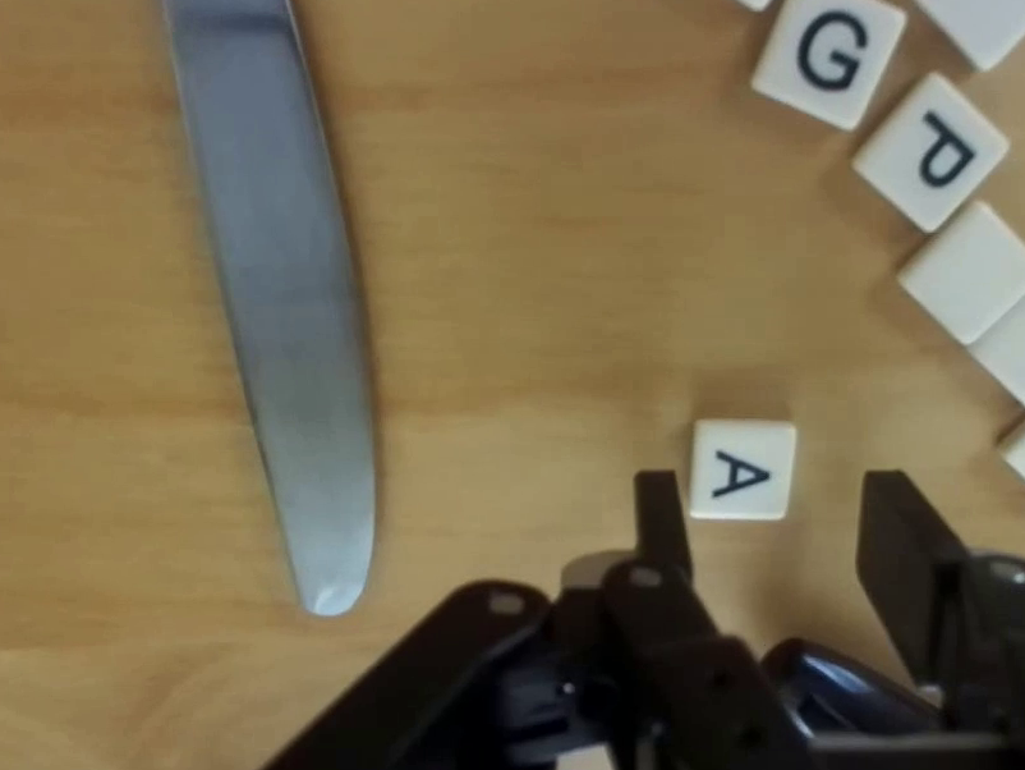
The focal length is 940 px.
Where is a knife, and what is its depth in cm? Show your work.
Location: (284, 284)
Endpoints: (221, 288), (354, 258)
Apparent size = √((354 - 221)² + (288 - 258)²) = 136 px
Actual size ≈ 2.3 cm
Distance = focal length × actual size / apparent size = 940 × 2.3 / 136 = 15.9 cm
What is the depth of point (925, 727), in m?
0.18
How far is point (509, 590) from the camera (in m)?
0.12
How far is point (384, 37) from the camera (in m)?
0.15
